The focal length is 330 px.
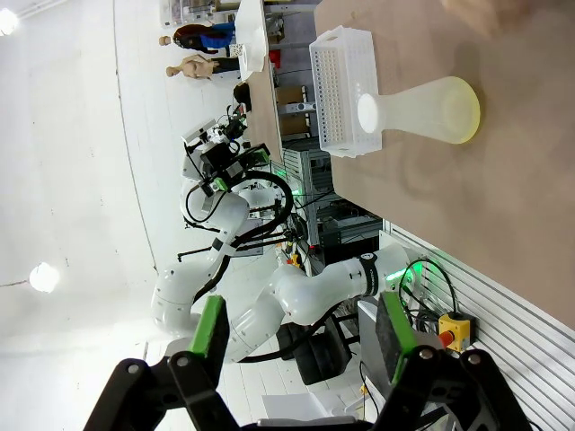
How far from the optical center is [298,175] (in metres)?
1.97

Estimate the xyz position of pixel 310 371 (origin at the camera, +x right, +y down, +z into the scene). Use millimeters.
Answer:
(174, 1294, 2564)

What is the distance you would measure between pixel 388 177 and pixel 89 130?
3.81 meters

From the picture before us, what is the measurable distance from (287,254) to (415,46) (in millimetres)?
2121

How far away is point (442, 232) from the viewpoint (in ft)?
1.78

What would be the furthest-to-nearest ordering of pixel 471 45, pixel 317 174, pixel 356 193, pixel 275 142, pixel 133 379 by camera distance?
pixel 317 174
pixel 275 142
pixel 356 193
pixel 471 45
pixel 133 379

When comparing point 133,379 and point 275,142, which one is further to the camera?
point 275,142

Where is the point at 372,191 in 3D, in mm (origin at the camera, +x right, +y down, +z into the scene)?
(203, -69, 780)

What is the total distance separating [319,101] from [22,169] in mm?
4199

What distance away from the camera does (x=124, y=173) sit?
11.683 feet

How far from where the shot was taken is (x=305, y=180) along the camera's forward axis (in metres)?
1.90

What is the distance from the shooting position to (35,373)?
2553mm

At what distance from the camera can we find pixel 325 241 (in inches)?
84.06

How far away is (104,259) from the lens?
12.308ft

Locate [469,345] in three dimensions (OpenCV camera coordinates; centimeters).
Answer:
(42.6, 29.8, 64.9)

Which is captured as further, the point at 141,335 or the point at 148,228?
the point at 148,228

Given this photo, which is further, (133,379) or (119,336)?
(119,336)

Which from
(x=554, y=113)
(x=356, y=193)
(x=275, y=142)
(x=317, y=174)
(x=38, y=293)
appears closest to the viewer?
(x=554, y=113)

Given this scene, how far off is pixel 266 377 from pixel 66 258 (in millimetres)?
3001

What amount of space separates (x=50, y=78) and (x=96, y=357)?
3.35 metres

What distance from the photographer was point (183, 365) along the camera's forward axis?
0.312 ft

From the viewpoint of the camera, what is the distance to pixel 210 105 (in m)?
3.64

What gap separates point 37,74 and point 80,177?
1.51m
